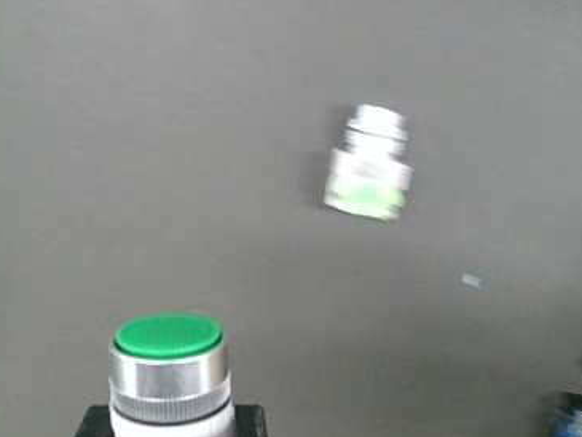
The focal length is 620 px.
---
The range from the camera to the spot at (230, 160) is 0.392 metres.
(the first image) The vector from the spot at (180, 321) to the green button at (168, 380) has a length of 0.020 metres.
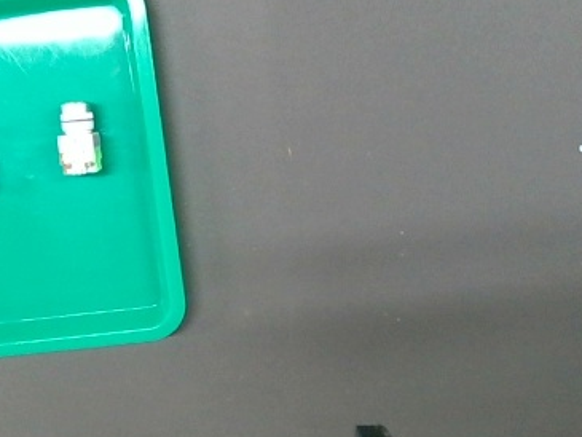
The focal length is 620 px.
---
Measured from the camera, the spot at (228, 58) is 0.552 metres away.
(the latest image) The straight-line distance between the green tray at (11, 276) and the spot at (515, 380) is 0.509 metres.
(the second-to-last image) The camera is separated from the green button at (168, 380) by 0.129 metres.
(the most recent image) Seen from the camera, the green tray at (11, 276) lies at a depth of 0.566 metres.
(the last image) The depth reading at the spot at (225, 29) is 0.547 metres.
